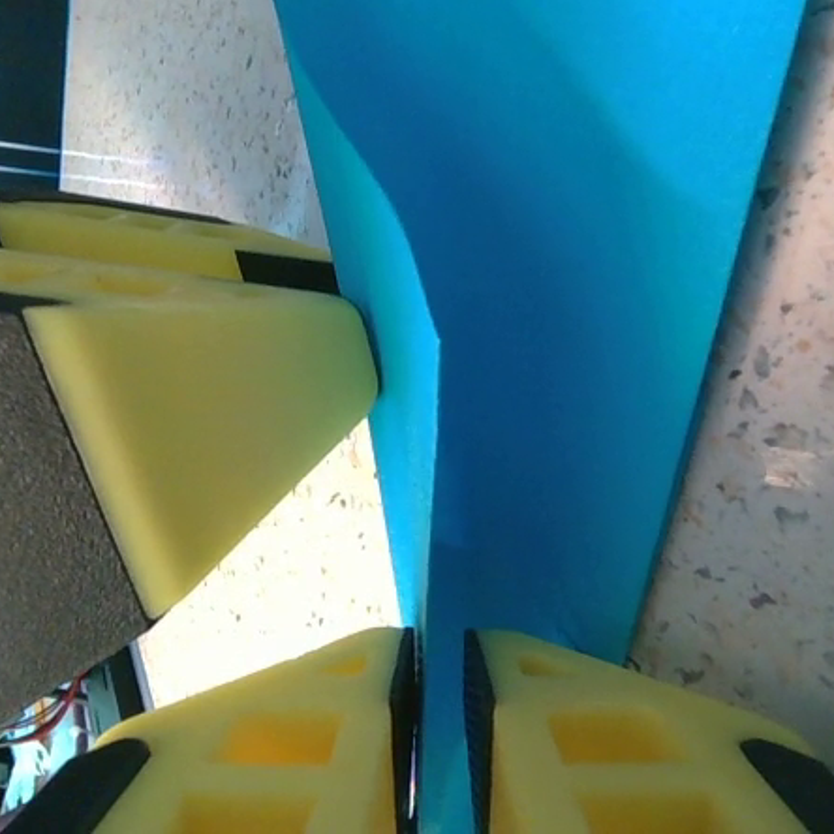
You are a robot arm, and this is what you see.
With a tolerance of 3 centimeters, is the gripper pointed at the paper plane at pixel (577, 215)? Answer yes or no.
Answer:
No
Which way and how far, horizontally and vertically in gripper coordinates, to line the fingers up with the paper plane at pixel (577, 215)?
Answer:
1.6 centimeters to the right, 5.2 centimeters up
